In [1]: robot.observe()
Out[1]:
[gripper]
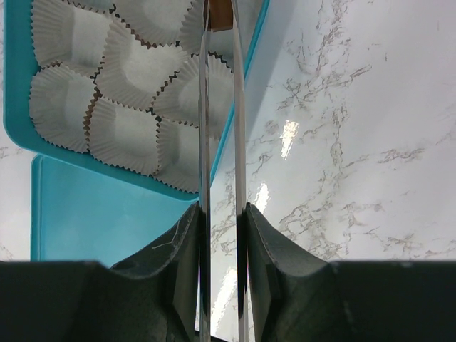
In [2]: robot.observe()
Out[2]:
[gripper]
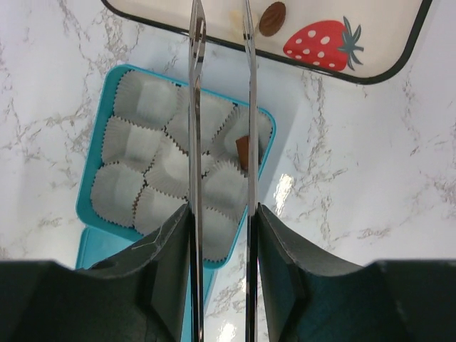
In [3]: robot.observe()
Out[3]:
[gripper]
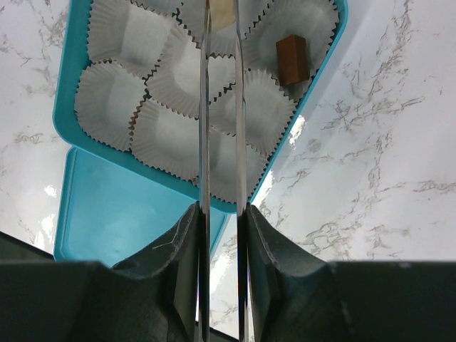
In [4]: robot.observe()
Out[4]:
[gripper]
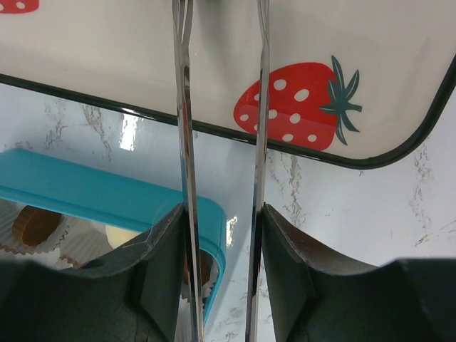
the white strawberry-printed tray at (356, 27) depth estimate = 172 mm
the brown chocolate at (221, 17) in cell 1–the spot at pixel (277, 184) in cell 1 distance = 164 mm
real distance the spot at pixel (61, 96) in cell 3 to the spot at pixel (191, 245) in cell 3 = 207 mm
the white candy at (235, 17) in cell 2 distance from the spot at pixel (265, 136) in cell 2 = 140 mm
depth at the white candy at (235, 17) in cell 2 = 312 mm
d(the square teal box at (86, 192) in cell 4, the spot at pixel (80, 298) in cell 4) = 149 mm
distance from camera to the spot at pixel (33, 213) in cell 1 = 326 mm
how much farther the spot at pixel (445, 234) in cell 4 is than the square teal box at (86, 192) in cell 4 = 50 mm
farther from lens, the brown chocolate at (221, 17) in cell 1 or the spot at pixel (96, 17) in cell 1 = the spot at pixel (96, 17) in cell 1
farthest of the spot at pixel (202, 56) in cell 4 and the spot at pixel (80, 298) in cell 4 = the spot at pixel (202, 56) in cell 4
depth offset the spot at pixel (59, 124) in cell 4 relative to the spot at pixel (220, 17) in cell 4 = 28 mm
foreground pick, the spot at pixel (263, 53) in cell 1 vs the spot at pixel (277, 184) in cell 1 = the spot at pixel (263, 53) in cell 1
